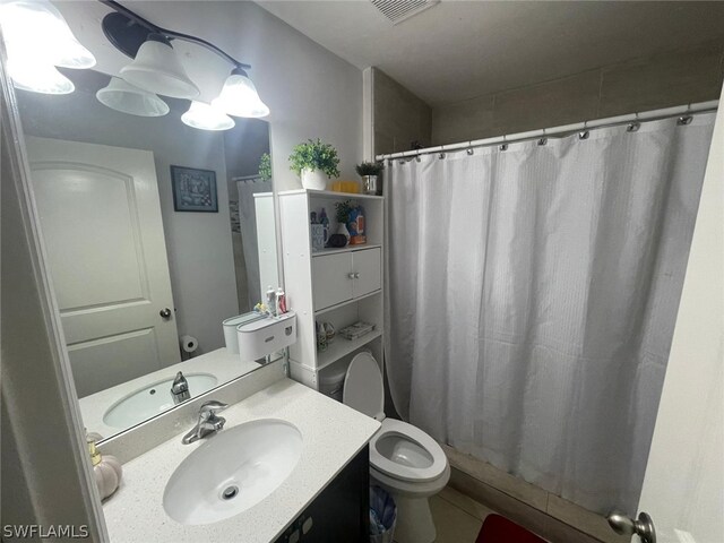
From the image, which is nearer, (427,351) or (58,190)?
(58,190)

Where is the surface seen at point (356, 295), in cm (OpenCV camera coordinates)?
(-3, 13, 150)

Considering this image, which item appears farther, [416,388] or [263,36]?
[416,388]

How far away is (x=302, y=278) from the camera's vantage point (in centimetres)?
125

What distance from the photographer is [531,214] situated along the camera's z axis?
1.33m

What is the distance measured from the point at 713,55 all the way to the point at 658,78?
188mm

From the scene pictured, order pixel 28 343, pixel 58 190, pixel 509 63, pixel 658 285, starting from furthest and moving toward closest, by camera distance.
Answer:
1. pixel 509 63
2. pixel 658 285
3. pixel 58 190
4. pixel 28 343

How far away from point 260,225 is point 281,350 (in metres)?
0.57

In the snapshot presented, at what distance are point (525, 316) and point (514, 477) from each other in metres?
0.94

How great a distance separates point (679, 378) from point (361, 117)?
1689 mm

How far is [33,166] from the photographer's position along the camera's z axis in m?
0.72

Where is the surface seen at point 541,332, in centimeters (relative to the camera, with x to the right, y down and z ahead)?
(87, 29, 139)

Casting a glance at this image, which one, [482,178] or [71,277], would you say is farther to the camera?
[482,178]

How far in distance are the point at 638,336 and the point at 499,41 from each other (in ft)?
4.92

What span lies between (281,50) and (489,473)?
2.39 m

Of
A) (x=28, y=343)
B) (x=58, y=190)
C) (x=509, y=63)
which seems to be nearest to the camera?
(x=28, y=343)

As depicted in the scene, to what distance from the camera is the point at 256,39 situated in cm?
116

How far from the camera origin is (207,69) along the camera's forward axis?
105 cm

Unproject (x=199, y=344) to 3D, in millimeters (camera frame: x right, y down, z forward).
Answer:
(-616, 277, 1091)

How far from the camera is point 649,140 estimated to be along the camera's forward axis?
3.49 ft

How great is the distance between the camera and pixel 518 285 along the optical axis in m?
1.40

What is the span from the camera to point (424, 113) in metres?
2.09

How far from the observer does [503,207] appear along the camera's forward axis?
54.7 inches
